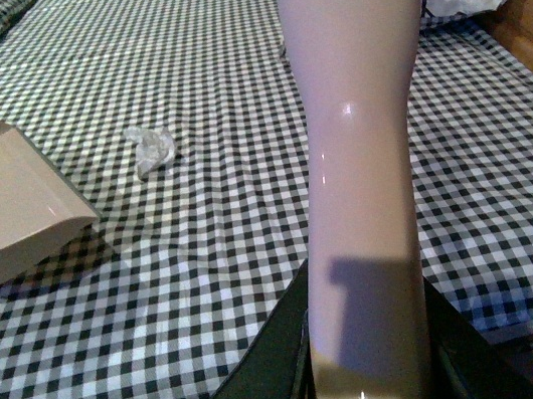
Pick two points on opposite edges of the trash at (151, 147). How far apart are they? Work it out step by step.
True size ~ 5.2 cm
Endpoints: (135, 153), (173, 141)
Size in pixels = sqrt((173 - 135)**2 + (153 - 141)**2) = 40 px
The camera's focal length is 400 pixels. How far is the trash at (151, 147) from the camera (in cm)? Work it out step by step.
Distance from the camera = focal length * true size / size in pixels = 400 * 5.2 / 40 = 52.0 cm
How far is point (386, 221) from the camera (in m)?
0.077
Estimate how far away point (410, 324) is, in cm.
7.3
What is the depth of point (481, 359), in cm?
6.7
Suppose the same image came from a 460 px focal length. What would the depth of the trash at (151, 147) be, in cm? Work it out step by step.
Distance from the camera = focal length * true size / size in pixels = 460 * 5.2 / 40 = 59.8 cm
